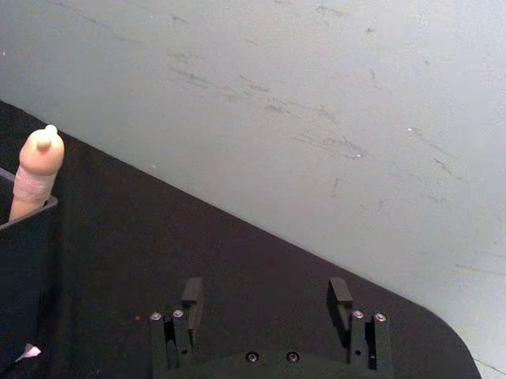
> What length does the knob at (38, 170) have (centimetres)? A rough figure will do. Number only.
4
